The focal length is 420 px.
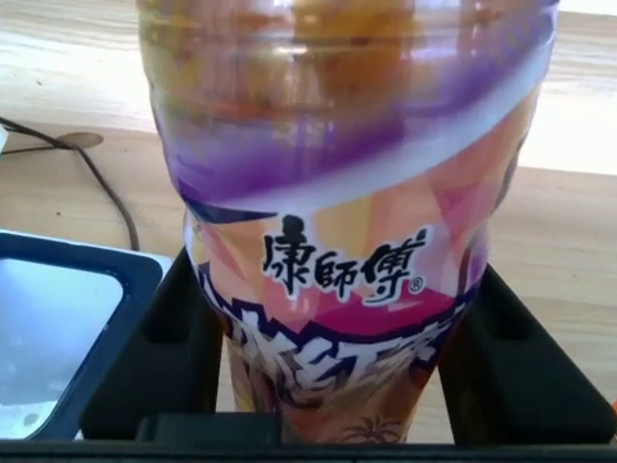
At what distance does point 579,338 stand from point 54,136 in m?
0.494

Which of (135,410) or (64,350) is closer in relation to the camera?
(135,410)

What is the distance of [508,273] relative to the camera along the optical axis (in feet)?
1.017

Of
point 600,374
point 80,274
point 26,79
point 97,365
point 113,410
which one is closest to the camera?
point 113,410

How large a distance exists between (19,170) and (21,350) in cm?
30.6

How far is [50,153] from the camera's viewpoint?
409 mm

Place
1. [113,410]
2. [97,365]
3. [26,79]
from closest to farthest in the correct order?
[113,410] → [97,365] → [26,79]

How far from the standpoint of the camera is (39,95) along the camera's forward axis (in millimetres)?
446

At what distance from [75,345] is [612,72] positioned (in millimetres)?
486

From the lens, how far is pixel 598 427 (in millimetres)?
68

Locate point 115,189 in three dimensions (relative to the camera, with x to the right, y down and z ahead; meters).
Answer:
(-0.168, -0.036, 0.362)

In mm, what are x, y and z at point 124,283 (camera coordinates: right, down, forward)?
(-73, 21, 164)

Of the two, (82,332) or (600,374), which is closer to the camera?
(82,332)

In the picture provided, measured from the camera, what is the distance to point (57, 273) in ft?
0.546

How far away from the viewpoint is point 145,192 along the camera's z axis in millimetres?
365

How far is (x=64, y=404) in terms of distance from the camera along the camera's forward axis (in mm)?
126

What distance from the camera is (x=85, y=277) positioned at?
0.545 ft

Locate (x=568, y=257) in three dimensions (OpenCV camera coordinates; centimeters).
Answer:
(19.7, 2.0, 33.4)

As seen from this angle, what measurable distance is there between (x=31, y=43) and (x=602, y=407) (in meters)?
0.524

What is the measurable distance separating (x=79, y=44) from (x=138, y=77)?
63 mm

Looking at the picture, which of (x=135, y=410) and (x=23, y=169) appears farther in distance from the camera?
(x=23, y=169)

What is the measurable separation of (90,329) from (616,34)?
1.557ft

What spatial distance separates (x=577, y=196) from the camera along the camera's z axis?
1.385 feet
